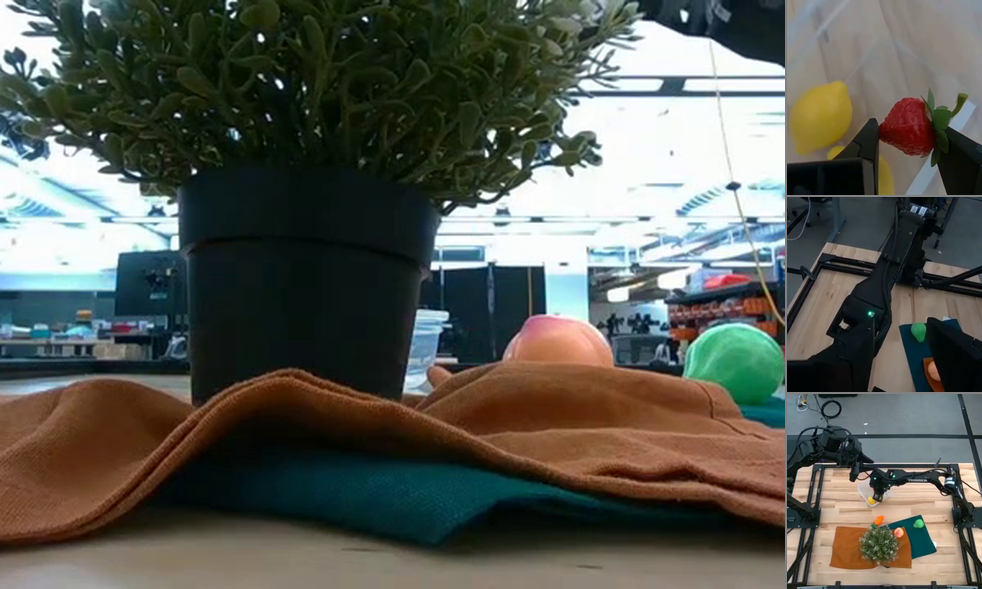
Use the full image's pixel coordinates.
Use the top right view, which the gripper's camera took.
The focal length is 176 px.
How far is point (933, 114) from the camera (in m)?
0.092
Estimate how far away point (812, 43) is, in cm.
16.7
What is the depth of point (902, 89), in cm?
16.0
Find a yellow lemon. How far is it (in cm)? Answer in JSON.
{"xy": [821, 116], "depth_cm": 11.7}
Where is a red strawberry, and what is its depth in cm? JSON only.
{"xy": [908, 127], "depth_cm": 9.0}
